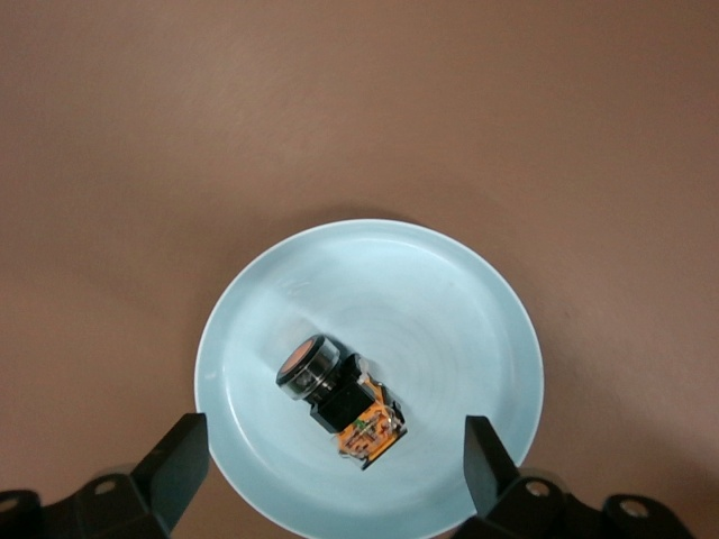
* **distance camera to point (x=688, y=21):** 22.1 cm.
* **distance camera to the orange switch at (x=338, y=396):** 21.9 cm.
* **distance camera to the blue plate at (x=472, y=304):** 23.7 cm.
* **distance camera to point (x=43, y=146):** 22.9 cm.
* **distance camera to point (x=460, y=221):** 23.8 cm.
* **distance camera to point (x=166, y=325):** 24.6 cm.
